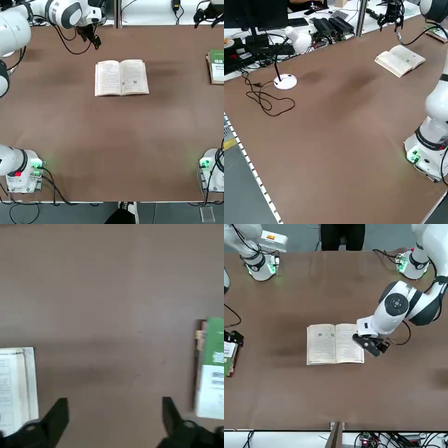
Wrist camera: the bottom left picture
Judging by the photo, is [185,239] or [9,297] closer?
[185,239]

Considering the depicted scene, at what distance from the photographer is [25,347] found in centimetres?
49.8

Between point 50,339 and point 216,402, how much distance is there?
0.442 meters

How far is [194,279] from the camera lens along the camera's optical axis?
439 millimetres

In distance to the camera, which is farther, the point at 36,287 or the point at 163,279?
the point at 36,287

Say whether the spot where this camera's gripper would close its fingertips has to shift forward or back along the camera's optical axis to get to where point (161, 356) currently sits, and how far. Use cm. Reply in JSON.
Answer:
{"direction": "forward", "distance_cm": 30.2}

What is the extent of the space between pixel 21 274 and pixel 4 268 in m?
0.048

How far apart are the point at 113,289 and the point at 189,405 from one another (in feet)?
1.180

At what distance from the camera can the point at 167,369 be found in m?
0.457

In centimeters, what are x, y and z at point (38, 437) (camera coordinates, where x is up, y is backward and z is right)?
(-5.1, -9.4, -3.7)

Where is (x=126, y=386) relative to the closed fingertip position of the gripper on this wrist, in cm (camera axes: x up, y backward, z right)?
(-7.6, -31.6, 3.5)

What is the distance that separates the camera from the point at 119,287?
463mm

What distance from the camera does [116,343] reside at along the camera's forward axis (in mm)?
470

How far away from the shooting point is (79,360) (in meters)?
0.484

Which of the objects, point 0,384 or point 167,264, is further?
point 0,384

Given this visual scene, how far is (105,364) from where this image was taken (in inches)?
18.74

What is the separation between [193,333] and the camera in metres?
0.444

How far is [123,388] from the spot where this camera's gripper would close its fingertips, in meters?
0.329

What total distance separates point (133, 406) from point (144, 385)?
2.54 inches

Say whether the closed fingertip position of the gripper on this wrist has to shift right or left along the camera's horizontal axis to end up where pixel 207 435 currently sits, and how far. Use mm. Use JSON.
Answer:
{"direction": "right", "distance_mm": 48}

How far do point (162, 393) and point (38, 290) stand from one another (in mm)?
422

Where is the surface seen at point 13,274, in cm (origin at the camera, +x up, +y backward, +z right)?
(16.3, -49.5, -25.8)

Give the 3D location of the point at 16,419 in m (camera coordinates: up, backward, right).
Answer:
(-0.211, -0.471, -0.240)

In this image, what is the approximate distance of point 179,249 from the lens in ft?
1.444
